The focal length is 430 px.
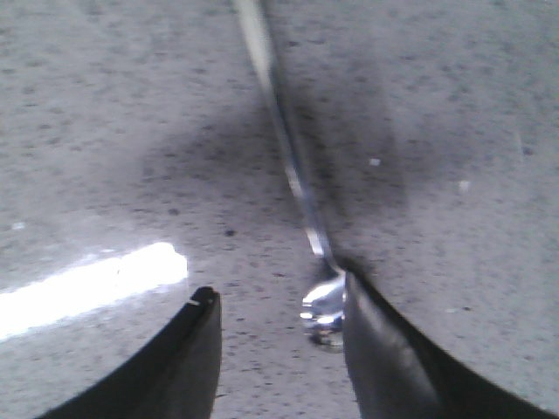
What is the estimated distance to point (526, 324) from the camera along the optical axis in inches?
8.94

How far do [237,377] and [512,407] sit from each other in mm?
163

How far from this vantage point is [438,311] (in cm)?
21.8

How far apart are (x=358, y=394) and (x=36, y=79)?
0.544ft

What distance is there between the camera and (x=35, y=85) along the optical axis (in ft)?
0.573

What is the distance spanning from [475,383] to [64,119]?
0.567 feet

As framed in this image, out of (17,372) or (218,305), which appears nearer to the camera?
(218,305)

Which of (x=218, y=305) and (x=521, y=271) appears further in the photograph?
(x=521, y=271)

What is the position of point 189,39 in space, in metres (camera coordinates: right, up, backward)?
(-0.037, 0.067, -0.181)

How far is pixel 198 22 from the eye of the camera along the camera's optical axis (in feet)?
0.593

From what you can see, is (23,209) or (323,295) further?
(323,295)

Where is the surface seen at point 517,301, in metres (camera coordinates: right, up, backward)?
(0.124, -0.053, -0.224)

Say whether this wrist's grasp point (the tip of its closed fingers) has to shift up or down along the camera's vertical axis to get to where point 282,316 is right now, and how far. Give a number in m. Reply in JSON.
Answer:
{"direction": "down", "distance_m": 0.024}

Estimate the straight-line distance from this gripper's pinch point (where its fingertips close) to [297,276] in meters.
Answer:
0.087

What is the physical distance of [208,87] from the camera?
18.5 cm

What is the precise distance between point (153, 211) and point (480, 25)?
171mm

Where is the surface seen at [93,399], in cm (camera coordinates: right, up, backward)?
(-2.8, -3.1, -6.7)

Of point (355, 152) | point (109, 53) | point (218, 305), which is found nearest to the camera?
point (218, 305)

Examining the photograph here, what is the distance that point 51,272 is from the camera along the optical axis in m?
0.186

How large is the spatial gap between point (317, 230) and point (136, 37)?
0.373 ft

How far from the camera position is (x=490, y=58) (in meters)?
0.203

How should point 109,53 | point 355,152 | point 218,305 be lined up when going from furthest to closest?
1. point 355,152
2. point 109,53
3. point 218,305

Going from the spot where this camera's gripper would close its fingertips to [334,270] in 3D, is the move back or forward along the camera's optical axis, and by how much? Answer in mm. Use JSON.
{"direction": "forward", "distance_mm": 89}

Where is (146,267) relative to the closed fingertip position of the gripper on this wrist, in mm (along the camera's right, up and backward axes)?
(-61, 2, -75)

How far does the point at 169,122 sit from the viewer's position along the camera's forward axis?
18.4 centimetres

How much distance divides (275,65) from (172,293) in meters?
0.112

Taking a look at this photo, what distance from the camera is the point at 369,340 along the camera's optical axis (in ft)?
0.302
